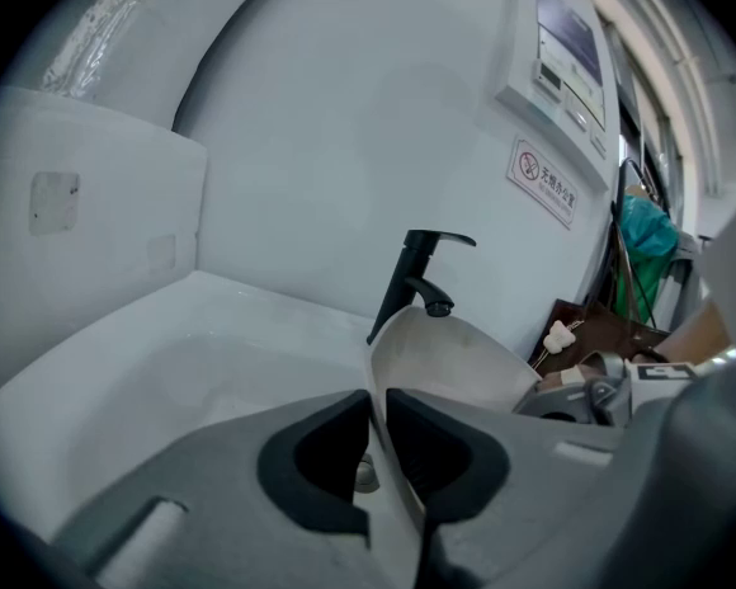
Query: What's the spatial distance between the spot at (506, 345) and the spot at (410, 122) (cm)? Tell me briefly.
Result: approx 55 centimetres
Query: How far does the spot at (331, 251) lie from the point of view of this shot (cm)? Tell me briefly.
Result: Around 33 centimetres.
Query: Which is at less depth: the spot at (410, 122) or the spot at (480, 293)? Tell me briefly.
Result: Pretty sure it's the spot at (410, 122).
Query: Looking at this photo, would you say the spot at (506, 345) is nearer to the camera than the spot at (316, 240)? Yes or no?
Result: No
